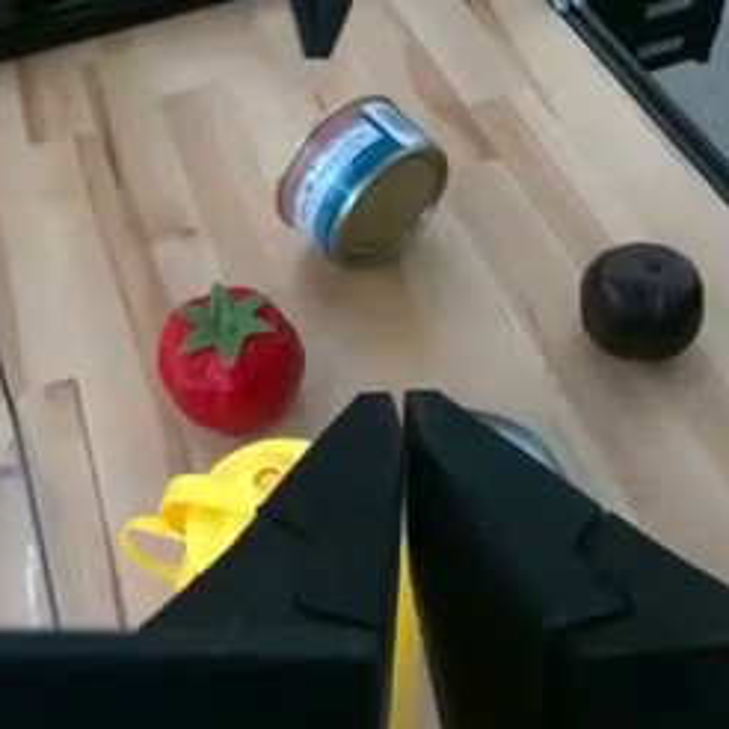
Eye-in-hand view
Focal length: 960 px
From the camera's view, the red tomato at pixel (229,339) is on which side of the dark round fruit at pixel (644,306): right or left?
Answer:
left
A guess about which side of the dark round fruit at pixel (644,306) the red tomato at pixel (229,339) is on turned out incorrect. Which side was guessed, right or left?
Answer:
right
